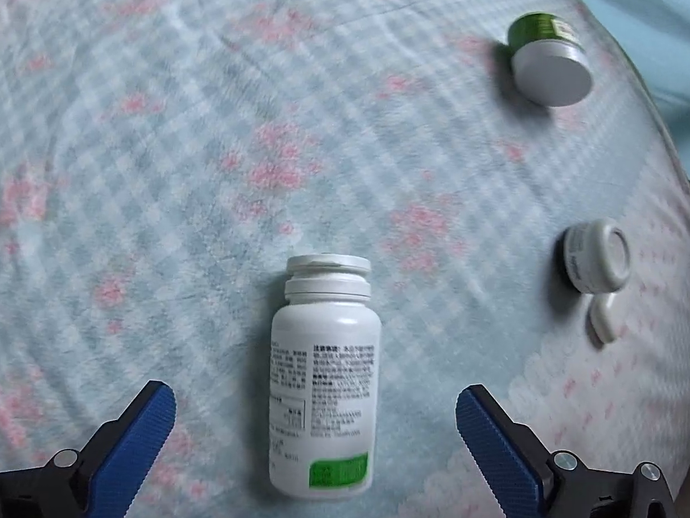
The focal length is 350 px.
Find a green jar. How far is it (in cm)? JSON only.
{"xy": [548, 60], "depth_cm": 17.3}
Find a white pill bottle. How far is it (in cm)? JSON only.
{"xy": [324, 379], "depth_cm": 13.3}
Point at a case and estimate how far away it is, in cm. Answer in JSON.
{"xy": [603, 319], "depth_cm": 21.2}
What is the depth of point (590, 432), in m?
0.219
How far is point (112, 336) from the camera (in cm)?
15.1
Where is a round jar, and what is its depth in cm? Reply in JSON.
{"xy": [596, 256], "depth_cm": 17.9}
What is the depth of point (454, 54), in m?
0.206
